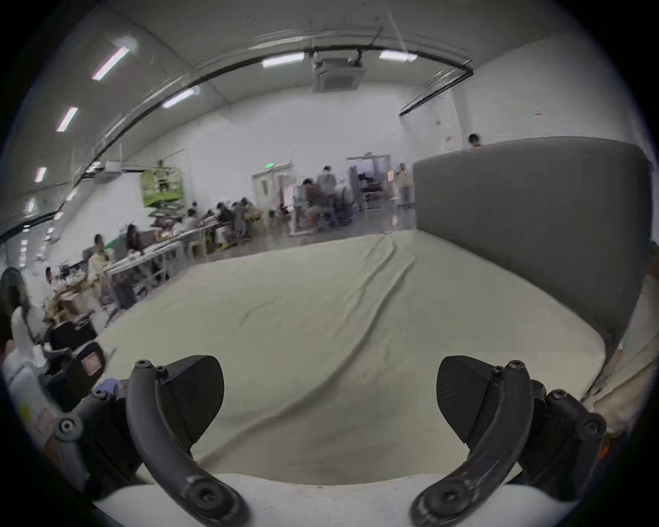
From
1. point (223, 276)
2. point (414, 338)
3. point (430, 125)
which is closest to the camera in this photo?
point (414, 338)

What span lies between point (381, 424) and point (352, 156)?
745.1 centimetres

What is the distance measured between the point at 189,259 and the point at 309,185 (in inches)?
145.66

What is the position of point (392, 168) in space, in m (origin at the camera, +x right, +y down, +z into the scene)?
(2.375, -3.595, 6.605)

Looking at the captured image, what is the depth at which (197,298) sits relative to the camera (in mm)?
806

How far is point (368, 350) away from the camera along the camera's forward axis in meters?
0.41

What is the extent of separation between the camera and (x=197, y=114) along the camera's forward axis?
4.96 metres

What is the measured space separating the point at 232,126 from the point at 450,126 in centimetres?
826.2

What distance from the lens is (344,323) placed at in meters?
0.52

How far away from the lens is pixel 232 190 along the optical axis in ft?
21.05

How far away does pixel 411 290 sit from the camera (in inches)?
24.01

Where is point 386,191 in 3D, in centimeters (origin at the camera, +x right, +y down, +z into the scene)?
(217.6, -276.1, 690.6)

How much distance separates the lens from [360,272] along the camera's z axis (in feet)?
2.67

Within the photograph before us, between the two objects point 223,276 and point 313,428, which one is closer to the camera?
point 313,428

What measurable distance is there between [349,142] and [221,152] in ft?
15.81

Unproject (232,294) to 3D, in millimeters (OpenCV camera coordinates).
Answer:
(-430, 138, 792)

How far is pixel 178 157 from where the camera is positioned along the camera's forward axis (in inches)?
220.72

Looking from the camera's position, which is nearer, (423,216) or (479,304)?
(479,304)

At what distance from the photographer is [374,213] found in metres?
6.55

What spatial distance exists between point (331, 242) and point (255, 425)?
3.993ft

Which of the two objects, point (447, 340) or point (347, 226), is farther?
point (347, 226)

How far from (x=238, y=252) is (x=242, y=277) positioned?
3418 mm

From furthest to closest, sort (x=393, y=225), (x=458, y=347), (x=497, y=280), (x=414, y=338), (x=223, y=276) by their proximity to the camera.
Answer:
(x=393, y=225), (x=223, y=276), (x=497, y=280), (x=414, y=338), (x=458, y=347)
